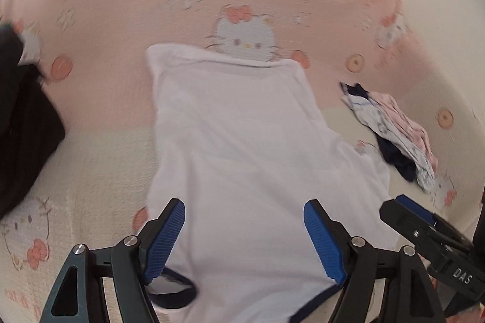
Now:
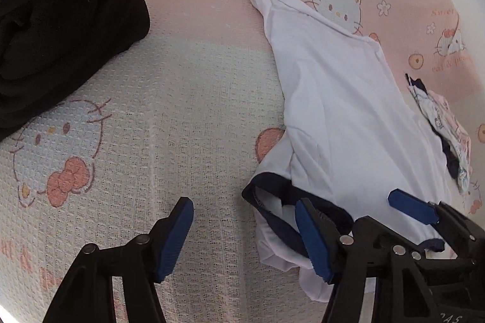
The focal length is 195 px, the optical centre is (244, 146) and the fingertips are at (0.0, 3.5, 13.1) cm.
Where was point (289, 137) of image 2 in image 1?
[149, 218]
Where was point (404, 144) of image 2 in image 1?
[307, 185]
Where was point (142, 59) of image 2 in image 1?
[63, 160]
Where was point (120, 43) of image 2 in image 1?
[47, 150]
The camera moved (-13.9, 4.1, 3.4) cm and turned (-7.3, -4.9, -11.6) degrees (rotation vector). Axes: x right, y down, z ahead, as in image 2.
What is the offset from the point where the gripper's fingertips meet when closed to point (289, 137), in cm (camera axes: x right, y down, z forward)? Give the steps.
Match in image 1: (149, 218)
Lens distortion: too large to triangulate
Depth ≈ 17.2 cm
Right of the camera = (x − centre x) × depth ÷ focal length = (289 − 244) × 17.2 ÷ 195 = 4.0 cm
Down from the camera = (y − centre y) × depth ÷ focal length = (137 − 146) × 17.2 ÷ 195 = -0.8 cm
From the fingertips = (right, down, depth) − fingertips = (4.0, -0.8, 17.2) − (0.0, 3.5, 13.1) = (4.0, -4.3, 4.1) cm
Is that point where the fingertips would close? no
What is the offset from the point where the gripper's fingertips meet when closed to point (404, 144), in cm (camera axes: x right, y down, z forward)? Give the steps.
Match in image 1: (307, 185)
Lens distortion: too large to triangulate
Depth ≈ 22.3 cm
Right of the camera ≈ 24.4 cm
Down from the camera ≈ -0.2 cm
From the fingertips = (right, down, depth) − fingertips = (24.4, -0.2, 22.3) − (0.0, 3.5, 13.1) = (24.4, -3.7, 9.2) cm
Is that point where the fingertips would close? no
